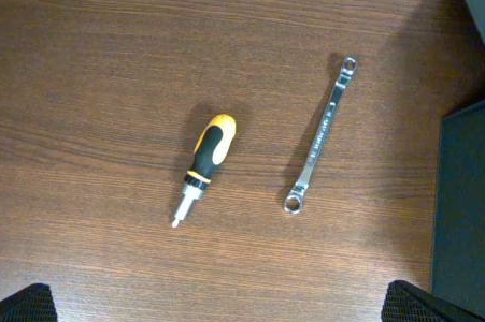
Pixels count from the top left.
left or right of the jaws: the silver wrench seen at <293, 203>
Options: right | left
right

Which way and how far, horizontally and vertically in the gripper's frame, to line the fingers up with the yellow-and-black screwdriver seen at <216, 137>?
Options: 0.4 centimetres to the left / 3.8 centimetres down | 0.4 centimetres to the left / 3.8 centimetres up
0.4 centimetres to the left / 3.8 centimetres down

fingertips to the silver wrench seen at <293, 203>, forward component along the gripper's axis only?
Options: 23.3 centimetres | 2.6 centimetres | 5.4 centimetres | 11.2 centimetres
23.3 centimetres

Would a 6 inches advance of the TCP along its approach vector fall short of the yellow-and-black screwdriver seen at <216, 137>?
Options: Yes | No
Yes

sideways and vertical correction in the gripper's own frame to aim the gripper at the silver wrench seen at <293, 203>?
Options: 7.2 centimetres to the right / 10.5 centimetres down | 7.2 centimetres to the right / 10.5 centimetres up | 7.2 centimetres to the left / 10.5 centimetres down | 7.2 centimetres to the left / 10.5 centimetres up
7.2 centimetres to the right / 10.5 centimetres down

